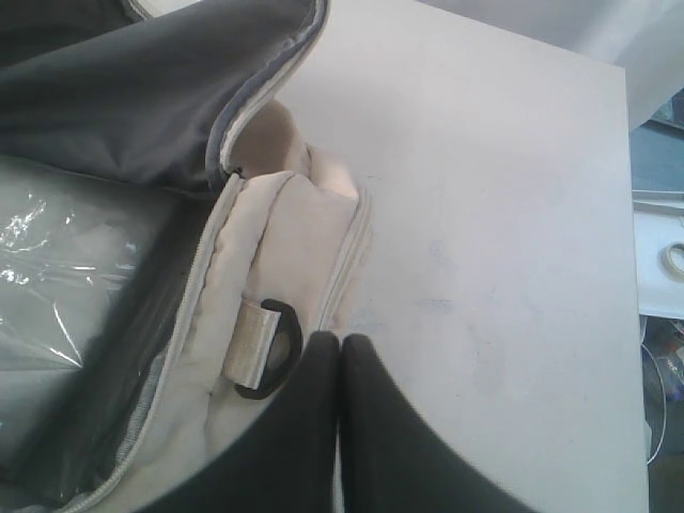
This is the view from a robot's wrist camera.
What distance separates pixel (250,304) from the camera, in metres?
0.27 metres
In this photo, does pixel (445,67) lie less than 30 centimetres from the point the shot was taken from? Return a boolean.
False
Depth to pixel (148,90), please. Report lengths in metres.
0.34 metres
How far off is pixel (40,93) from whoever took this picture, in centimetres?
33 centimetres
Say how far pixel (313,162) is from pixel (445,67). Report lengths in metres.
0.30 metres
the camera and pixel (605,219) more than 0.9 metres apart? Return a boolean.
False
